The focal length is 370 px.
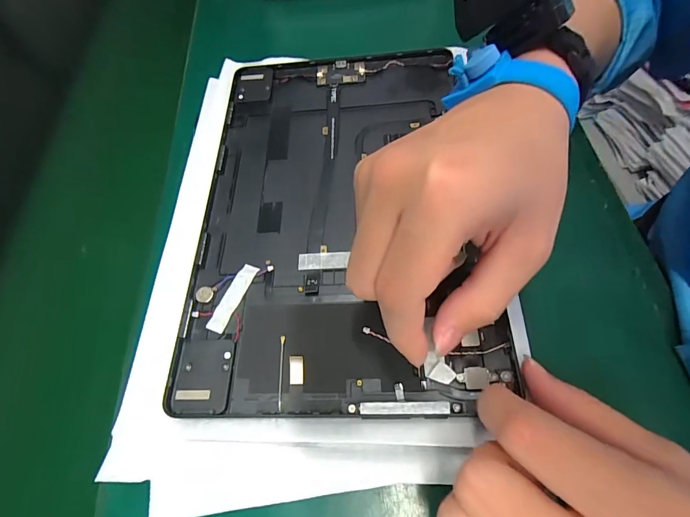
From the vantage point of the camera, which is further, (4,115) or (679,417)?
(4,115)

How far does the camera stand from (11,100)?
3.674 ft

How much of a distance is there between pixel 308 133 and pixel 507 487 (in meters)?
0.23

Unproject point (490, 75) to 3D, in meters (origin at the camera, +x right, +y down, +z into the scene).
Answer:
(0.067, -0.085, 0.173)

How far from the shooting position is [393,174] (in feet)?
0.45

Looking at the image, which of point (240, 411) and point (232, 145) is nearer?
point (240, 411)

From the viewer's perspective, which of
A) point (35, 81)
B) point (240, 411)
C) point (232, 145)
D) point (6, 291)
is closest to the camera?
point (240, 411)

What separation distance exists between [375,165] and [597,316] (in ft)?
0.60

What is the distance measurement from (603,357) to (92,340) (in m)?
1.70

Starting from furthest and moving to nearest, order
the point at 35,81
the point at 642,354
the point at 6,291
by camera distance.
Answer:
the point at 6,291, the point at 35,81, the point at 642,354

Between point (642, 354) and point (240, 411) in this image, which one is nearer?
point (240, 411)

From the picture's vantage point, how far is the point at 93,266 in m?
1.45

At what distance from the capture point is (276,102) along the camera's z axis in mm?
277

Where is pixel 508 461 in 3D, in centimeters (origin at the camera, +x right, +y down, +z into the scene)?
(5.4, 6.8, 12.5)

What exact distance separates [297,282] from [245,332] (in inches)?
1.50

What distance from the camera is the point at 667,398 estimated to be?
0.20 meters

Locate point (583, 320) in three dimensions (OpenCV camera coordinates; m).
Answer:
(0.150, 0.039, 0.235)

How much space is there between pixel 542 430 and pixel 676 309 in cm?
16.3

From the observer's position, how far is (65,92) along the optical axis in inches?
45.28

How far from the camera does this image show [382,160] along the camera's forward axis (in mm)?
146

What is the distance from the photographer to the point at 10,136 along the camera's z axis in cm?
119.0

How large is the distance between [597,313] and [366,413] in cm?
16.6

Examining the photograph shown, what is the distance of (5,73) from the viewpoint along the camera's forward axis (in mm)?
1065
